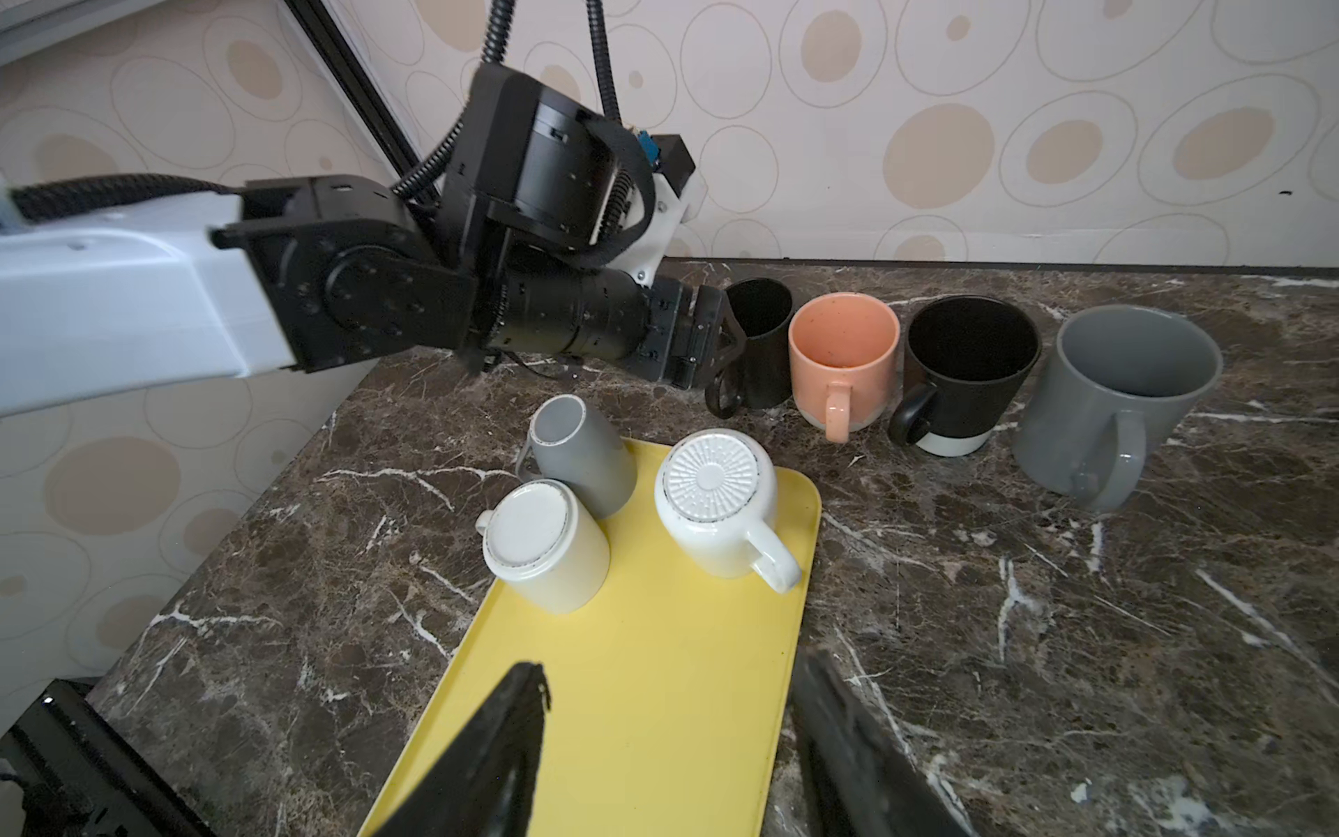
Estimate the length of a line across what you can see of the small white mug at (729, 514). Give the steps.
Actual span ≈ 7.9 cm
Edges: (668, 532), (776, 502)
Apparent span = √((776 − 668)² + (532 − 502)²) = 112 px
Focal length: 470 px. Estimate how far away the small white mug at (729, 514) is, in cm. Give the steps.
Distance from the camera = focal length × actual span / apparent span = 470 × 7.9 / 112 = 33.2 cm
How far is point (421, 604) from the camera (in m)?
0.454
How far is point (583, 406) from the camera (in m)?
0.405
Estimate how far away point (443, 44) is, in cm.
61.2
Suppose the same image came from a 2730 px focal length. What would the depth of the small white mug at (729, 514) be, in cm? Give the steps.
Distance from the camera = focal length × actual span / apparent span = 2730 × 7.9 / 112 = 192.6 cm
